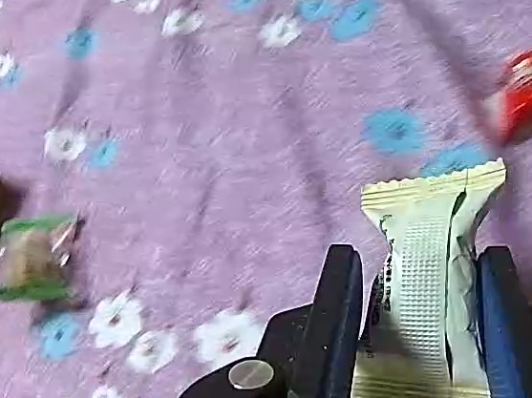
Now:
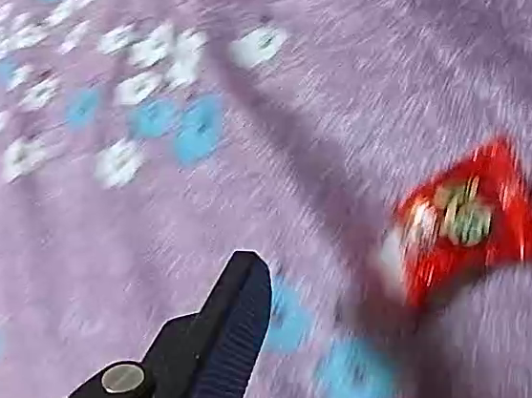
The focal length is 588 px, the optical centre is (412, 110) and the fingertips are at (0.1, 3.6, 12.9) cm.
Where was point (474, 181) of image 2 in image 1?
out of view
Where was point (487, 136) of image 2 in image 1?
out of view
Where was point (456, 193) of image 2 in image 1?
out of view
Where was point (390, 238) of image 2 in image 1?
[495, 93]
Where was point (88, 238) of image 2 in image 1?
[237, 80]
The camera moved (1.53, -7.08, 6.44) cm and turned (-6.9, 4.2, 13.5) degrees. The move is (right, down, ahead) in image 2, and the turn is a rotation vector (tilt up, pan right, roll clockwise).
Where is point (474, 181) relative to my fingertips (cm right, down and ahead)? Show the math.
In image 1: out of view, so can't triangulate
Depth by eye ≈ 13.9 cm
Right of the camera = (x - centre x) * depth / focal length = (474 - 412) * 13.9 / 588 = 1.5 cm
Down from the camera = (y - centre y) * depth / focal length = (181 - 110) * 13.9 / 588 = 1.7 cm
From the fingertips = (right, down, depth) - fingertips = (1.5, 1.7, 13.9) - (0.1, 3.6, 12.9) = (1.4, -1.9, 1.0) cm
Between the fingers? maybe
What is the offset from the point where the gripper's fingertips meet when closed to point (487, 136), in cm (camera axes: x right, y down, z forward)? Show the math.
In image 1: out of view, so can't triangulate
Depth by eye ≈ 15.2 cm
Right of the camera = (x - centre x) * depth / focal length = (487 - 412) * 15.2 / 588 = 1.9 cm
Down from the camera = (y - centre y) * depth / focal length = (136 - 110) * 15.2 / 588 = 0.7 cm
From the fingertips = (right, down, depth) - fingertips = (1.9, 0.7, 15.2) - (0.1, 3.6, 12.9) = (1.8, -2.9, 2.3) cm
Between the fingers? no
